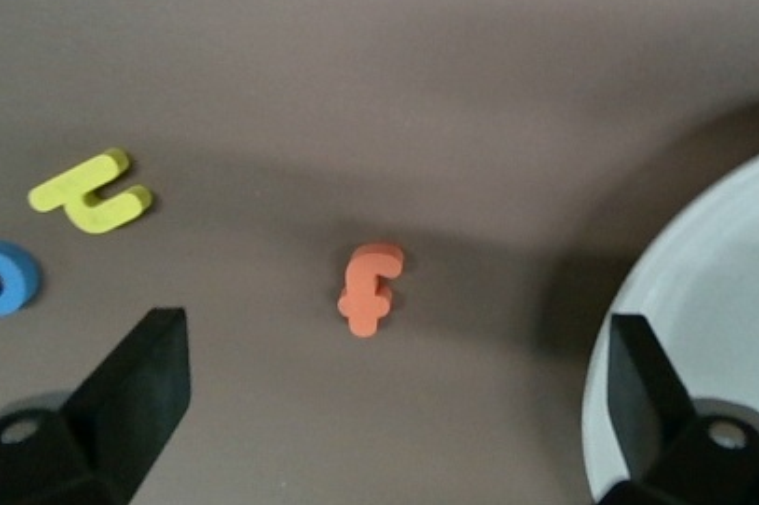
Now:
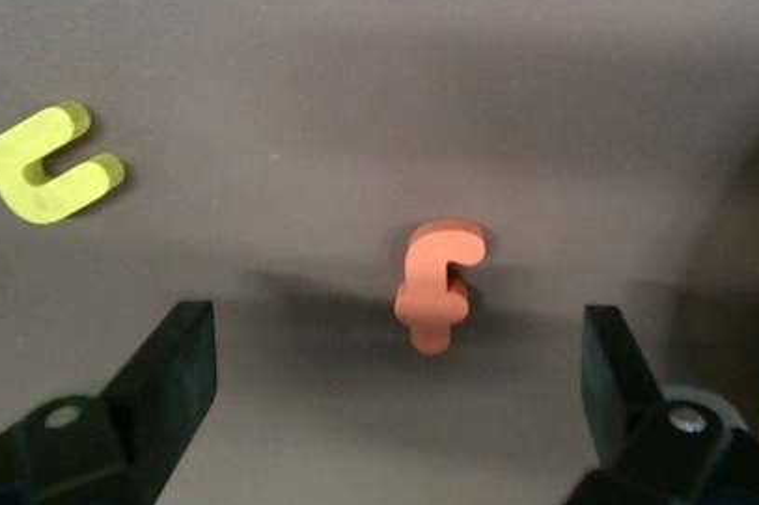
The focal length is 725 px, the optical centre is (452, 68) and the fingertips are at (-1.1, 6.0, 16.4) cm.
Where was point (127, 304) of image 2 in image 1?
[151, 292]
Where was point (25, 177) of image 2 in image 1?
[83, 201]
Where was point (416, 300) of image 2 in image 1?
[353, 301]
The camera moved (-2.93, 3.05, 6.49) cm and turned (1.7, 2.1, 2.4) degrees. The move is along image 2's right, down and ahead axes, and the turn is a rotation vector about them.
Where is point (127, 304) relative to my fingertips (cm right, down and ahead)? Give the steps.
In image 1: (151, 292)
Lens distortion: small
Corrected for the turn = (151, 292) rotated by (-1.7, -2.1, -2.4) degrees = (127, 333)
Parallax in y = 333 − 304 = 29 px
Pixels from centre = 333 − 68 = 265 px
Depth = (focal length × move down − pixels from centre × move ahead) / parallax = (725 × 3.05 − 265 × 6.49) / 29 = (2211.25 − 1719.85) / 29 = 491.4 / 29 = 16.9 cm
Right of the camera = (x − centre x) × depth / focal length = (127 − 452) × 16.9 / 725 = -7.6 cm
Down from the camera = (y − centre y) × depth / focal length = (304 − 68) × 16.9 / 725 = 5.5 cm
From the fingertips = (right, down, depth) − fingertips = (-7.6, 5.5, 16.9) − (-1.1, 6.0, 16.4) = (-6.5, -0.5, 0.5) cm
If I closed now, would that point be between the fingertips? no
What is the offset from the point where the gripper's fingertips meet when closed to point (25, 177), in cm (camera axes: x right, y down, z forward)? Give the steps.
In image 1: (83, 201)
Lens distortion: small
Corrected for the turn = (83, 201) rotated by (-1.7, -2.1, -2.4) degrees = (53, 243)
Parallax in y = 243 − 177 = 66 px
Pixels from centre = 243 − 68 = 175 px
Depth = (focal length × move down − pixels from centre × move ahead) / parallax = (725 × 3.05 − 175 × 6.49) / 66 = (2211.25 − 1135.75) / 66 = 1075.5 / 66 = 16.3 cm
Right of the camera ≈ -9.8 cm
Down from the camera ≈ 2.5 cm
From the fingertips = (right, down, depth) − fingertips = (-9.8, 2.5, 16.3) − (-1.1, 6.0, 16.4) = (-8.7, -3.5, -0.1) cm
If I closed now, would that point be between the fingertips? no
